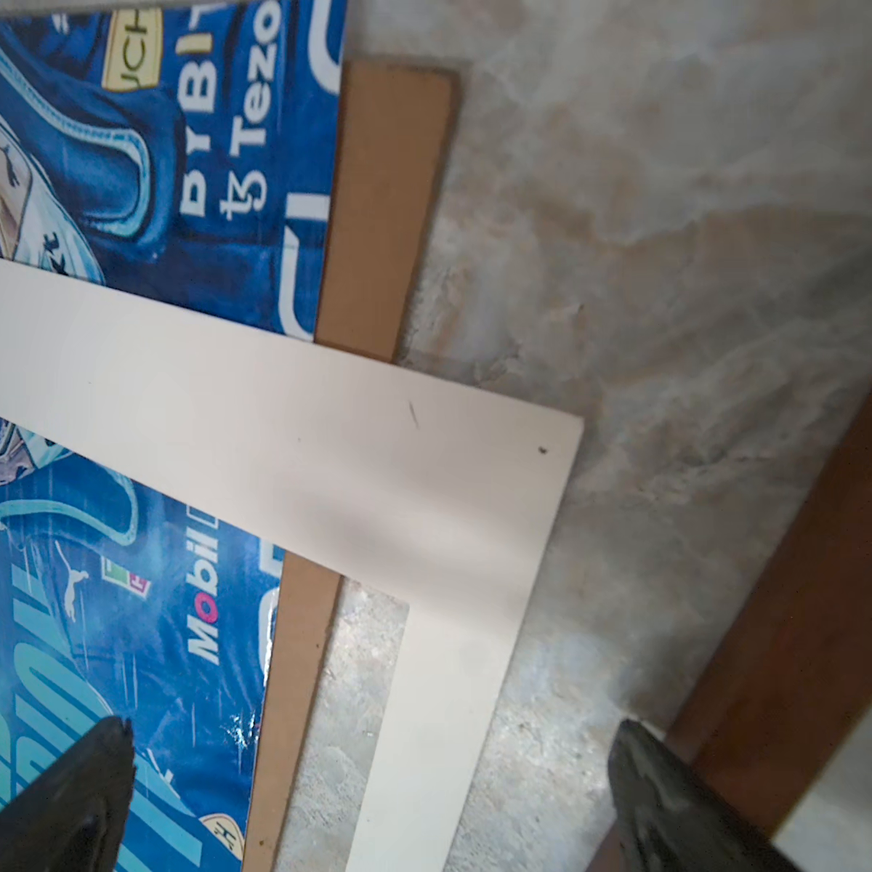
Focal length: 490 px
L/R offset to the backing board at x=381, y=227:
right 0.3 cm
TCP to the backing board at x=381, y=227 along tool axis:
5.8 cm
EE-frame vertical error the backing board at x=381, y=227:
up 8.4 cm
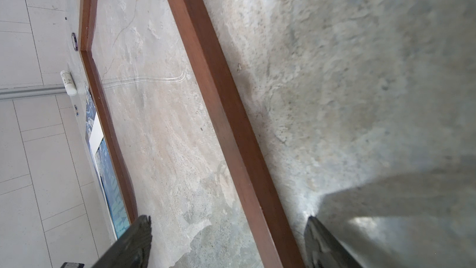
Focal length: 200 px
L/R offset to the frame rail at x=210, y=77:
left 1.0 cm
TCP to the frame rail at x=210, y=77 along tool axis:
5.1 cm
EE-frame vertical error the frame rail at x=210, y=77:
up 5.3 cm
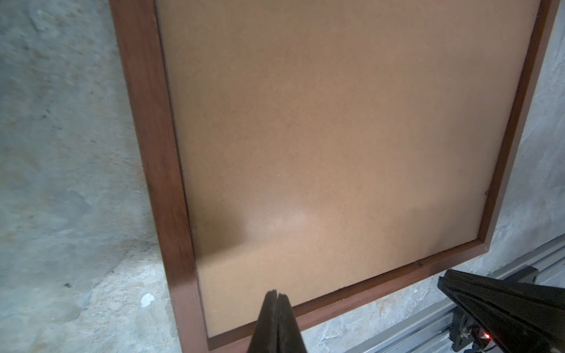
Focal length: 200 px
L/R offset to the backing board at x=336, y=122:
right 4.1 cm
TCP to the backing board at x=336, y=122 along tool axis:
6.7 cm
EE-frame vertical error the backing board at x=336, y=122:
up 6.5 cm
